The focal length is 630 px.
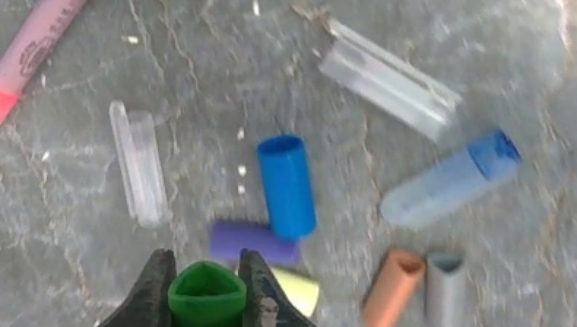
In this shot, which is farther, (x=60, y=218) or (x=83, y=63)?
(x=60, y=218)

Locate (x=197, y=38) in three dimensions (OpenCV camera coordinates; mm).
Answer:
(-28, -38, 193)

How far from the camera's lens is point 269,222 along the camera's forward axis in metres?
0.221

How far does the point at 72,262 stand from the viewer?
242mm

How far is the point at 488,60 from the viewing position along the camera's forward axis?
185 millimetres

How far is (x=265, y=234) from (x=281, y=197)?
0.024 meters

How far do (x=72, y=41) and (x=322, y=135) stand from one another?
0.281 ft

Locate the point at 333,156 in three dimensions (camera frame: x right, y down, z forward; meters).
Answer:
(0.014, -0.002, 0.206)

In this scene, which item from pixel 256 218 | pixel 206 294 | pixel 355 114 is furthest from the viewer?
pixel 256 218

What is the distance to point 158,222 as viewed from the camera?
8.78 inches

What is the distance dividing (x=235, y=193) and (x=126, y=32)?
65 millimetres

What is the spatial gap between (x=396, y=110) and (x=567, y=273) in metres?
0.083

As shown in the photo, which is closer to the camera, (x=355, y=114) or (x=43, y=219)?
(x=355, y=114)

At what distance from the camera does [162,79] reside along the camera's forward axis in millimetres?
200

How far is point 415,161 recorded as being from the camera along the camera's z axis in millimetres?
203

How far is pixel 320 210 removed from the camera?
216 mm

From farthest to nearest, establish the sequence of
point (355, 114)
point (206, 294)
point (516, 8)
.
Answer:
point (355, 114) → point (516, 8) → point (206, 294)

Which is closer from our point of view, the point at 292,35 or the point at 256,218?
the point at 292,35

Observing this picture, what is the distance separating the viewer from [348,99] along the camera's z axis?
19.6cm

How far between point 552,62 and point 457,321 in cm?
9.1

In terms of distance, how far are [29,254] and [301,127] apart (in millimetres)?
125

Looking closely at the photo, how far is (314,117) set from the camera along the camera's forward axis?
0.200 metres

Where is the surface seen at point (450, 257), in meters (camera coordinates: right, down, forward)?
(0.053, 0.032, 0.216)
